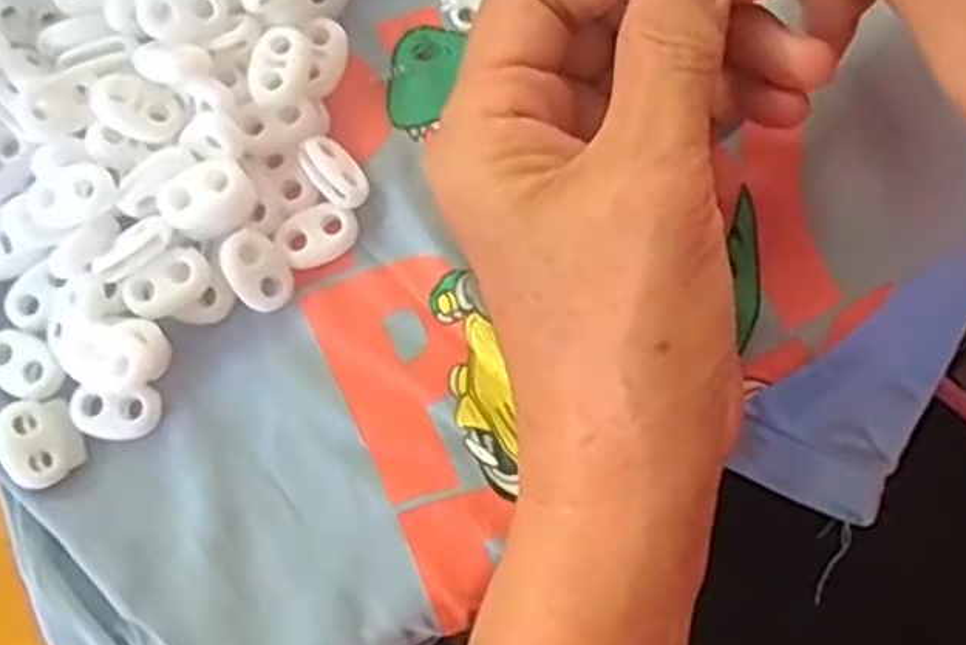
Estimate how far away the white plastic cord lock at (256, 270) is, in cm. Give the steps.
Endpoints: (231, 234), (282, 307)
Real span ≈ 2.3 cm
Span in the image = √((282 - 231)² + (307 - 234)²) = 89 px
Focal length ≈ 990 px
Distance = focal length · real span / span in the image = 990 · 2.3 / 89 = 25.6 cm
